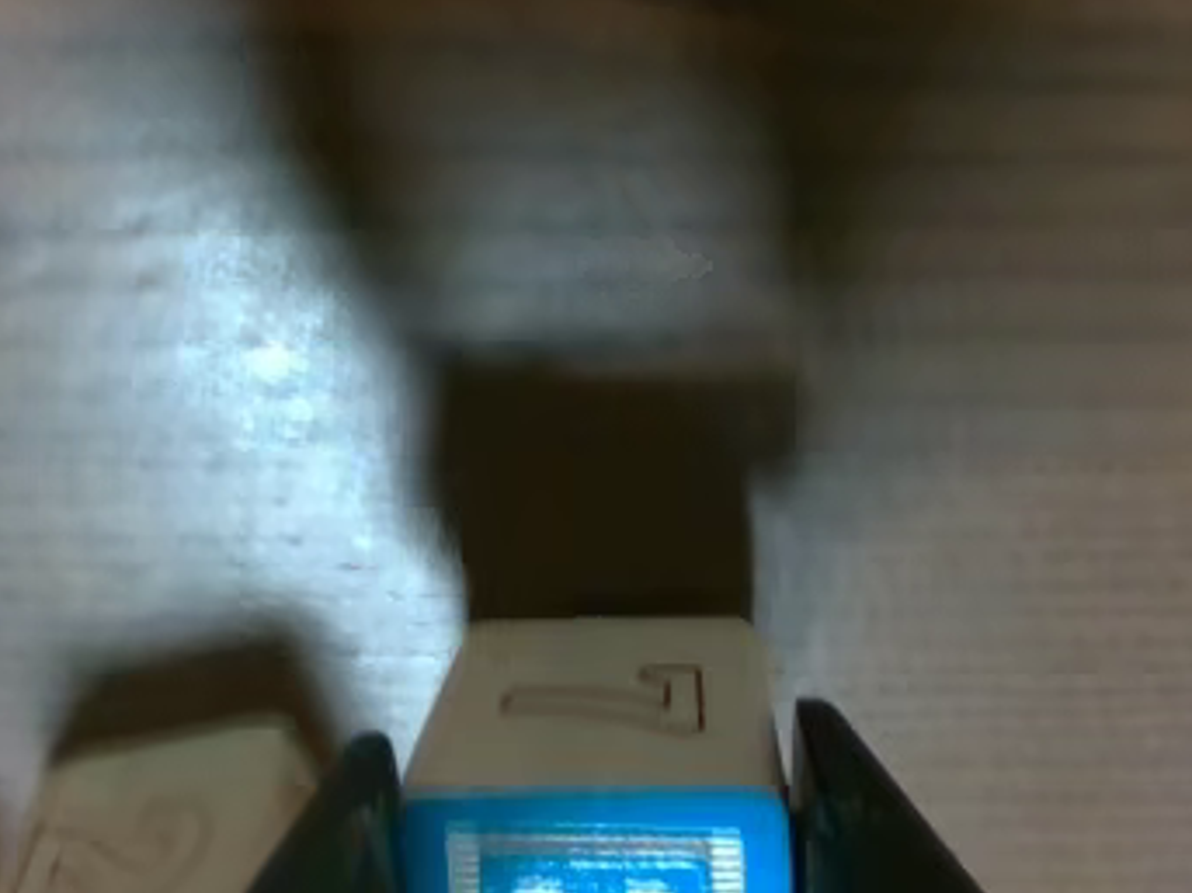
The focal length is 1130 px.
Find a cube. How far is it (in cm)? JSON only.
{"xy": [592, 787], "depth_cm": 8.2}
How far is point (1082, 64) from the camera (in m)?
0.09
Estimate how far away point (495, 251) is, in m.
0.09
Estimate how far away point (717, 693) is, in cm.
9.7
